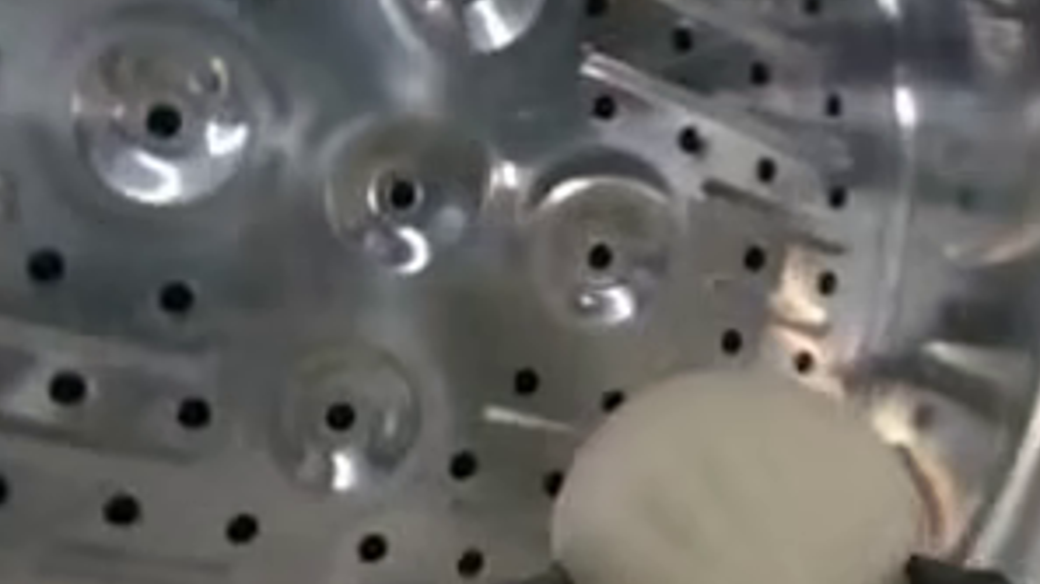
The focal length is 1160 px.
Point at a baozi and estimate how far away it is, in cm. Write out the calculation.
Pixel: (733, 533)
Opposite edges: (551, 535), (925, 529)
Span in pixels = sqrt((925 - 551)^2 + (535 - 529)^2) = 374 px
Physical span: about 7.5 cm
Depth = focal length * physical span / span in pixels = 1160 * 7.5 / 374 = 23.3 cm
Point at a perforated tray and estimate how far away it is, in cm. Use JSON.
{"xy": [236, 190], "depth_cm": 23.9}
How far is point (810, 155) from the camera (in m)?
0.300
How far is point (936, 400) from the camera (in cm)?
30.1
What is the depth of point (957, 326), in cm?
29.9
